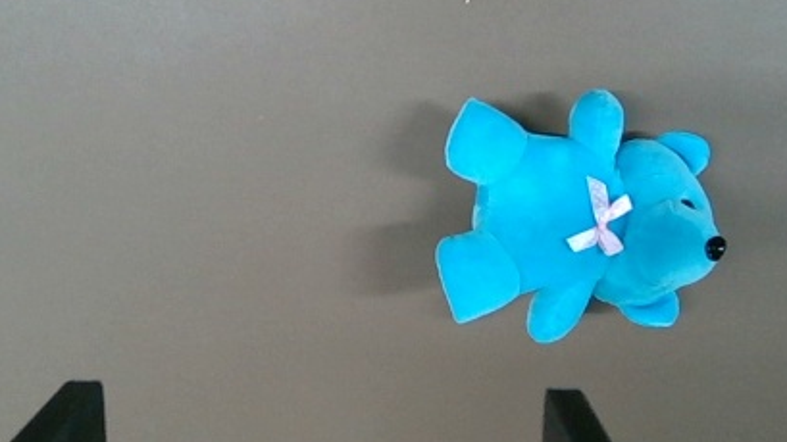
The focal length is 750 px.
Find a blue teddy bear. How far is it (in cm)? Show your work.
Position in the image: (578, 218)
Edges: (471, 224), (711, 205)
Span in pixels = √((711 - 471)² + (224 - 205)²) = 241 px
Real span ≈ 16.0 cm
Depth = focal length · real span / span in pixels = 750 · 16.0 / 241 = 49.8 cm
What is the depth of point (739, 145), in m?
0.535
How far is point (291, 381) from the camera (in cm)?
58.4
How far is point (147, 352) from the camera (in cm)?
58.5
